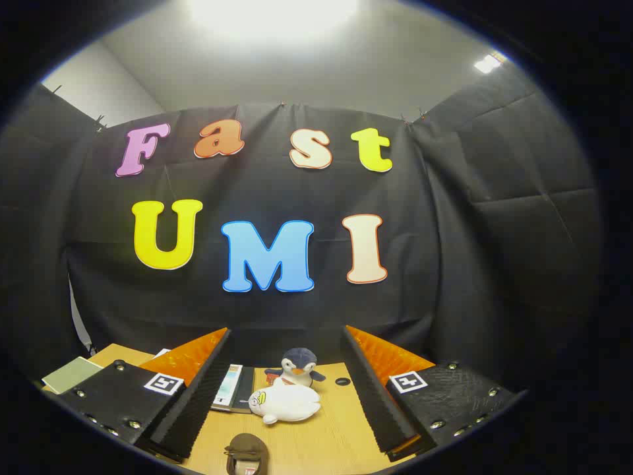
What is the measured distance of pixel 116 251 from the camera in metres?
0.640

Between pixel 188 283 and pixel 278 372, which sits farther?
pixel 188 283

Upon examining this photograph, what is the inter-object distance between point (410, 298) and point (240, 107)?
1.267 m

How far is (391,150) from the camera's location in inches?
36.52

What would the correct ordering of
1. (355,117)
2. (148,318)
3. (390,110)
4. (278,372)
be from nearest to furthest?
(278,372), (148,318), (355,117), (390,110)

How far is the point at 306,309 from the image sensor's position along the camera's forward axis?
0.762 meters

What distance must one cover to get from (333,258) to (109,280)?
3.289ft

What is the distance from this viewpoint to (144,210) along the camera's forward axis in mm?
693

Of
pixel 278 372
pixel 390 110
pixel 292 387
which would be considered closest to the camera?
pixel 292 387

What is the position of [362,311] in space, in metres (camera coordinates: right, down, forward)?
(0.190, 0.331, 0.797)

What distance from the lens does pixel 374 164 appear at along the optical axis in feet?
2.934

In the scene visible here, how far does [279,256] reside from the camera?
2.522 feet

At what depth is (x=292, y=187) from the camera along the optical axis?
2.672 ft

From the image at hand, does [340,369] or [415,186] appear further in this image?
[415,186]

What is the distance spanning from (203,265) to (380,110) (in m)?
1.643

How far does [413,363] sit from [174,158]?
3.472ft

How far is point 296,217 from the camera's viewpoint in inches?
31.53

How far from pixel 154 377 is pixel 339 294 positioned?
0.771 m

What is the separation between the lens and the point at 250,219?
0.771 m

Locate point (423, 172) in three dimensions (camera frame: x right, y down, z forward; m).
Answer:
(0.531, -0.363, 0.926)

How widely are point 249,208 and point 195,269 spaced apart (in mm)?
341

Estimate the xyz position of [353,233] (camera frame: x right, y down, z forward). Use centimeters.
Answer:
(14.3, -1.9, 81.9)

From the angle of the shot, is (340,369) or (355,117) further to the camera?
(355,117)
